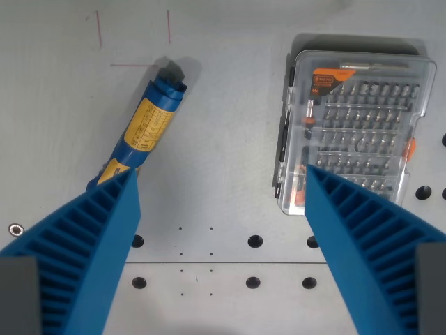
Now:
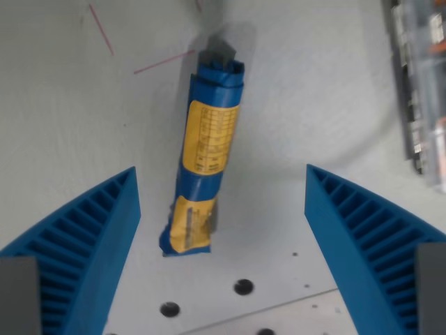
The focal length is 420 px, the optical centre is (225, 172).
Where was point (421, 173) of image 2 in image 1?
[277, 197]
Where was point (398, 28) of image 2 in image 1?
[288, 100]
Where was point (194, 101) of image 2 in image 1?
[145, 98]
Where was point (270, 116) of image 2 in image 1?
[194, 126]
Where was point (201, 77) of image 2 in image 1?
[156, 85]
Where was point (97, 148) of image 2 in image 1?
[65, 105]
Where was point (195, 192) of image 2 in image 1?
[126, 158]
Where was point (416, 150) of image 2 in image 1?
[278, 181]
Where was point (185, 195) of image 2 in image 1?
[118, 158]
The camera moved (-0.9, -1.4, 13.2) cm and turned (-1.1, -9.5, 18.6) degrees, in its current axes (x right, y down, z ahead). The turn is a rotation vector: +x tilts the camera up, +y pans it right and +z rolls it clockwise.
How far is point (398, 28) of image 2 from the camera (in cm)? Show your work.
Same point in image 1: (288, 100)
Lens distortion: small
Without the rotation = (288, 100) rotated by (1.1, 9.5, -18.6) degrees = (332, 61)
Shift in x = 332 - 398 = -66 px
Pixels from centre = 332 - 225 = 107 px
Depth = (focal length · move right - pixels from centre · move ahead) / shift = (420 · (-0.9) - 107 · 13.2) / (-66) = (-378 - 1412.4) / (-66) = -1790.4 / (-66) = 27.1 cm
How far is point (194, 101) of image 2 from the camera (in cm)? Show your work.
Same point in image 1: (145, 98)
Lens distortion: small
Without the rotation = (145, 98) rotated by (1.1, 9.5, -18.6) degrees = (194, 109)
Shift in y = 109 - 101 = 8 px, too small to triangulate
Depth ≈ 27.3 cm
